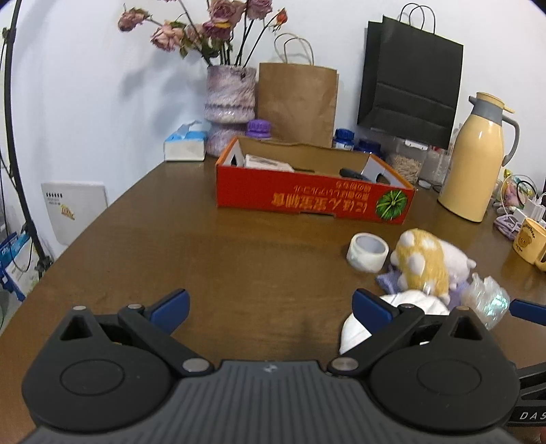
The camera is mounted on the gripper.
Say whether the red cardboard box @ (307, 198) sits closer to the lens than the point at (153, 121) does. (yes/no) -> Yes.
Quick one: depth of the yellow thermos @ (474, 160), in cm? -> 42.9 cm.
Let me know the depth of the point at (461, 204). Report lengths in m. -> 0.481 m.
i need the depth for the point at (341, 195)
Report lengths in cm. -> 38.2 cm.
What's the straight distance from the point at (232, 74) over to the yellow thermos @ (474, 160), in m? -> 0.595 m.
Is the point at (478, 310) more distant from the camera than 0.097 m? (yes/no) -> Yes.
